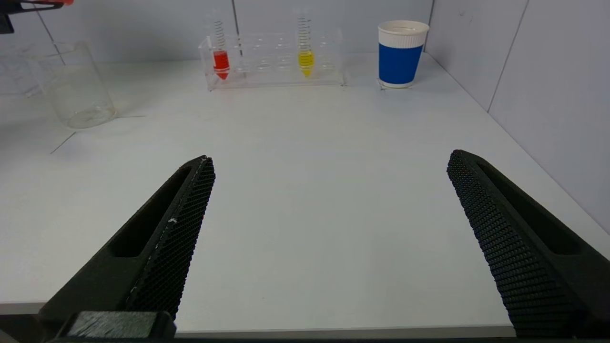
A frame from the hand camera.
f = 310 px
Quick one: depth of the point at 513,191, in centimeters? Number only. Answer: 9.5
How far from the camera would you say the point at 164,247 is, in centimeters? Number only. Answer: 8.2
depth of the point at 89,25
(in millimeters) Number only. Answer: 641
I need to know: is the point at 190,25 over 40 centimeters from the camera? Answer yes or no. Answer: Yes
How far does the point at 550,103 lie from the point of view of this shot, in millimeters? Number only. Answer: 327
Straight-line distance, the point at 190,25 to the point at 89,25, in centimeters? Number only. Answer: 21.2
